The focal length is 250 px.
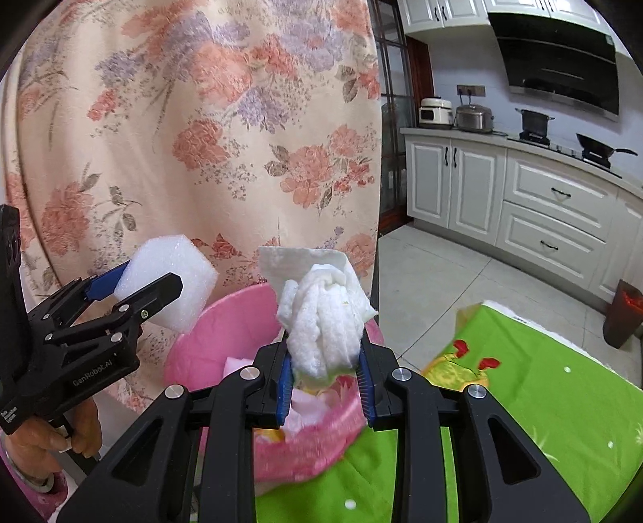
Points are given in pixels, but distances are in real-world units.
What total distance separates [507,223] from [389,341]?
1.039 meters

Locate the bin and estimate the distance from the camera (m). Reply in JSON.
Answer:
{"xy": [225, 335], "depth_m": 0.330}

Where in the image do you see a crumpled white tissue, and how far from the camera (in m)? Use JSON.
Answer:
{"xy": [322, 323], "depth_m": 0.096}

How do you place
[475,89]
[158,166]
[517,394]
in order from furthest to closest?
[475,89] → [158,166] → [517,394]

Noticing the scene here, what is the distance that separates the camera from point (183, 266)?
0.517 feet

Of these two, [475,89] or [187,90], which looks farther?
[475,89]

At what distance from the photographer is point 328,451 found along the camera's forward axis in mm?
168

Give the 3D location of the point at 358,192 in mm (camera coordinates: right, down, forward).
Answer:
(75, -143, 497)

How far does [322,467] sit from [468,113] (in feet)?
6.260

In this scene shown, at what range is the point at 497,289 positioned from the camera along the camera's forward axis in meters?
1.186

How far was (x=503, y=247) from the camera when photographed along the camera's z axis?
4.226 ft

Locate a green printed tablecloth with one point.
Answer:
(524, 403)

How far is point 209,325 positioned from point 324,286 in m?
0.265

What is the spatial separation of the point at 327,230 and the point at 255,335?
0.243 meters

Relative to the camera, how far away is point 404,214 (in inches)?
79.28

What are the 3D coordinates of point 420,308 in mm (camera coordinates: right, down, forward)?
(509, 240, 1195)

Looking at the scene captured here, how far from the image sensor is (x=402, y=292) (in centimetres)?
132.1

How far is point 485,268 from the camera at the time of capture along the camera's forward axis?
135.9 centimetres

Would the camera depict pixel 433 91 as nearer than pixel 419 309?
No

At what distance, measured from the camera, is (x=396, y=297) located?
50.91 inches
